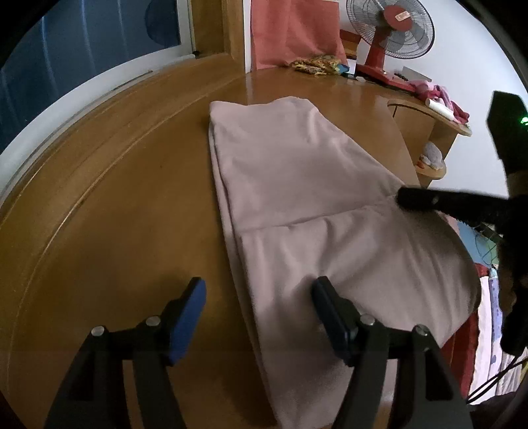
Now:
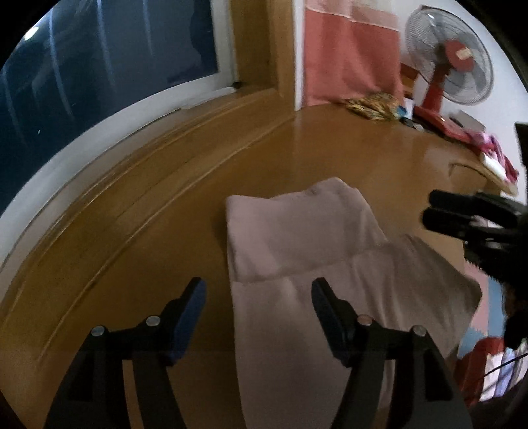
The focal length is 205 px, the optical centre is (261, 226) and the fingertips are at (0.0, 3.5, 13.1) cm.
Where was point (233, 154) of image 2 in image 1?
[196, 100]
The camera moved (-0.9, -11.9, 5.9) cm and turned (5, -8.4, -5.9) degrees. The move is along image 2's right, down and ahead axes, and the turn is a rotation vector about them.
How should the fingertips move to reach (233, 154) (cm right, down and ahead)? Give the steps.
In image 1: (196, 100)
Lens distortion: too large to triangulate
Depth ≈ 33.6 cm
Right of the camera ≈ -4.9 cm
Down from the camera ≈ -12.5 cm
From the fingertips = (right, down, depth) - fingertips = (-4.9, -12.5, 33.6) - (0.0, 3.5, 13.1) = (-4.9, -16.0, 20.5) cm
Is that point where the fingertips would close? no
